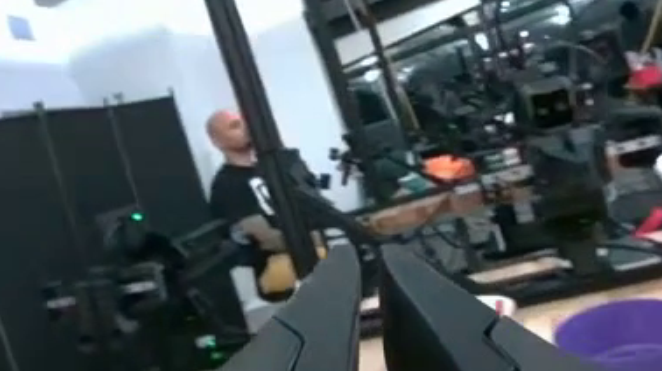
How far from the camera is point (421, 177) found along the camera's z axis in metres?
2.12

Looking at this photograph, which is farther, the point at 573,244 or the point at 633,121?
the point at 573,244

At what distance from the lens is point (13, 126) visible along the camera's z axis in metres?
2.27

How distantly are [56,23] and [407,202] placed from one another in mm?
2980

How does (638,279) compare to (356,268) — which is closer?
(356,268)

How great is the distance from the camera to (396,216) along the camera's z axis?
6.140ft

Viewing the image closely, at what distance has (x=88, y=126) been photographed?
2.58m

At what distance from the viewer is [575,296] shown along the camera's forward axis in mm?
714

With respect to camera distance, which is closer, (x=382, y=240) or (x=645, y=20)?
(x=382, y=240)

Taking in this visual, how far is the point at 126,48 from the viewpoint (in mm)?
3708

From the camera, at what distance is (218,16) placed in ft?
2.46

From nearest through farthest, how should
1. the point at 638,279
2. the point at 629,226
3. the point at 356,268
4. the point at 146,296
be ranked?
the point at 356,268 → the point at 638,279 → the point at 629,226 → the point at 146,296

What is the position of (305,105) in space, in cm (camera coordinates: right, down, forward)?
(-16.8, -52.6, 372.2)

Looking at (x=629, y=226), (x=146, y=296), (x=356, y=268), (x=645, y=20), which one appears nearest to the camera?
(x=356, y=268)

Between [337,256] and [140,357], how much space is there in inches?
33.43

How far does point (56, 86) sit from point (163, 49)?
0.77 meters

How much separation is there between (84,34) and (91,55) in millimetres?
148

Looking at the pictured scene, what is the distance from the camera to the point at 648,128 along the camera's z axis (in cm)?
56.5

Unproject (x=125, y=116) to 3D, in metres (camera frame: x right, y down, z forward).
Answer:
(-1.016, -0.342, 2.768)

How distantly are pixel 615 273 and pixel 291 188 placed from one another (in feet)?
1.44

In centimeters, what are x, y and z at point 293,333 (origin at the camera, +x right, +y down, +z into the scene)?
(-0.5, 1.8, 6.9)

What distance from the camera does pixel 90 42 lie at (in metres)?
3.72

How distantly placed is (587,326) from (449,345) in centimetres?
55.4
